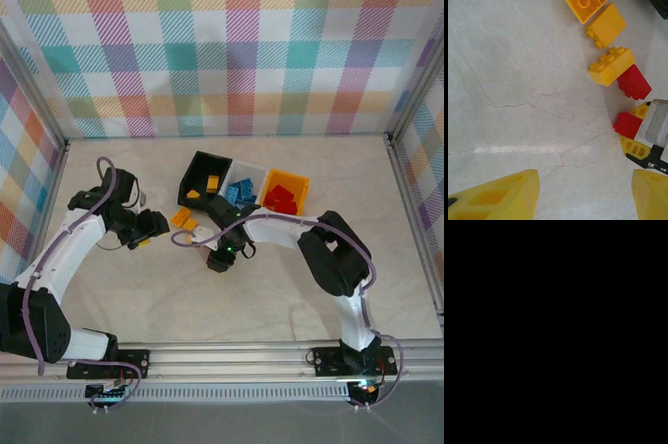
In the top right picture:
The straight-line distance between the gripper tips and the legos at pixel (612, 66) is 0.14m.
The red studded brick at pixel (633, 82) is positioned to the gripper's right.
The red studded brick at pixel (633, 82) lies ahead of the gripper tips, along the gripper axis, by 0.15m.
